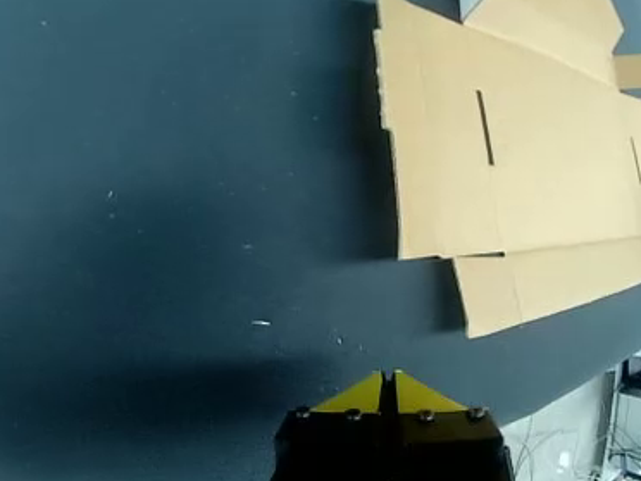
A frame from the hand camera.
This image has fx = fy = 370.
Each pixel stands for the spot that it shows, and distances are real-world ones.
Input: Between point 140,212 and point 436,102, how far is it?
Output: 14.5 centimeters
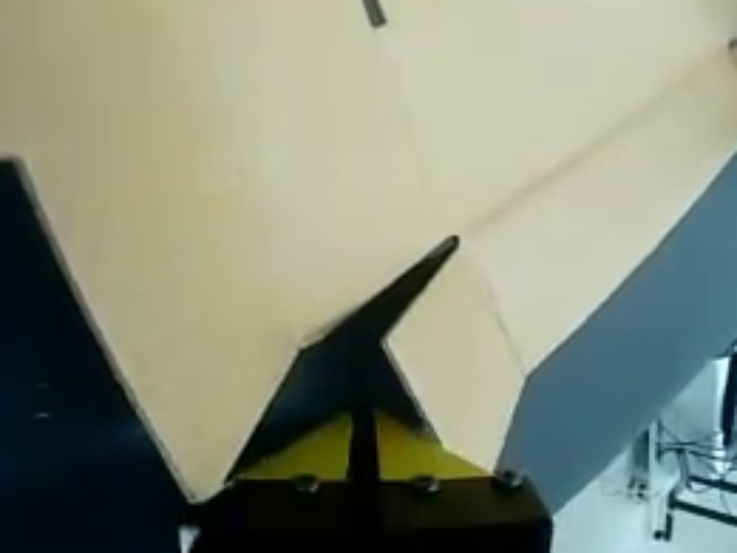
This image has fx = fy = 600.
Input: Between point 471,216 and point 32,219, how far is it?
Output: 8.4 centimeters
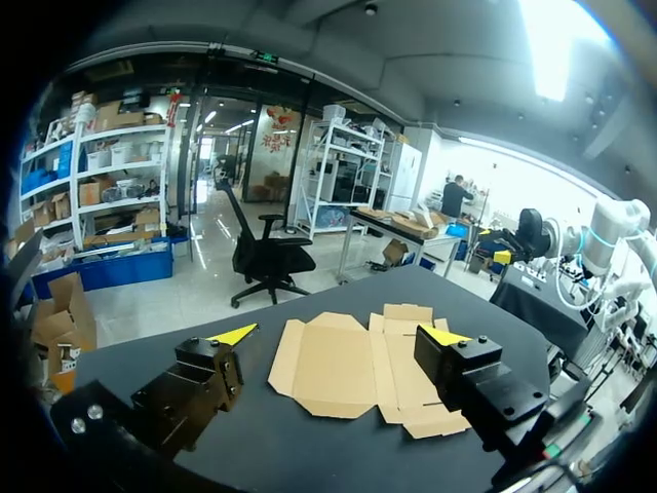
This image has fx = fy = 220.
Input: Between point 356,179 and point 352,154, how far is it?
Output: 40.2 centimeters
